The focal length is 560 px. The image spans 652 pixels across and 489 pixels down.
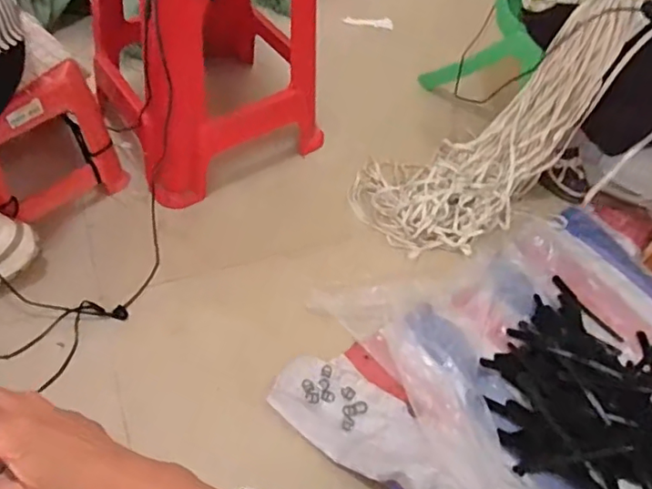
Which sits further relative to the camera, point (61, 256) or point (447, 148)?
point (447, 148)

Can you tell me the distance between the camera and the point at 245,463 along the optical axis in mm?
836

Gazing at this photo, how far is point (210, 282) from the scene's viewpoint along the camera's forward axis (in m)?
0.996

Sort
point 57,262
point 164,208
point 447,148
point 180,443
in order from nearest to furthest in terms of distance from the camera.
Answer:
1. point 180,443
2. point 57,262
3. point 164,208
4. point 447,148

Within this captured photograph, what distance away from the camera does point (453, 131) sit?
53.37 inches

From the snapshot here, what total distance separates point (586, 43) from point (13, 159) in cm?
101.1

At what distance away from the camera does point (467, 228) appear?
44.53 inches

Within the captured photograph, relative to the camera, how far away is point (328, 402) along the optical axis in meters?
0.909

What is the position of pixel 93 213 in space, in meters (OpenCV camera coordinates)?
(-0.461, -0.061, 1.055)

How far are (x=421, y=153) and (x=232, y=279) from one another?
616mm

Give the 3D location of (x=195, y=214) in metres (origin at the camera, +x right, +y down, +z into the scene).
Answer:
(-0.268, -0.061, 1.106)

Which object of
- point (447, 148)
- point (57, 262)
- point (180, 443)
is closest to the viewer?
point (180, 443)

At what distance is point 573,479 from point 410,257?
17.38 inches

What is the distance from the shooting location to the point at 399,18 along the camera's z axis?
1693 millimetres

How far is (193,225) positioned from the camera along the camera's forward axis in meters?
1.079

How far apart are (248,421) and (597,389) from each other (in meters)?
0.589

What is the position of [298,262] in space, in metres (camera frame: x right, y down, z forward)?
(-0.057, 0.034, 1.064)

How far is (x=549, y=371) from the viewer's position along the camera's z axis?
0.994 meters

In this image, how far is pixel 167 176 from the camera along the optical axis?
1048 mm

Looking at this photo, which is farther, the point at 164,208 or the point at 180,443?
the point at 164,208

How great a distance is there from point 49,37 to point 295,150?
1.732 feet

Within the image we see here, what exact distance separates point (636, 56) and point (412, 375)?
65.2 cm

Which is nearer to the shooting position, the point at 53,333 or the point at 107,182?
the point at 53,333
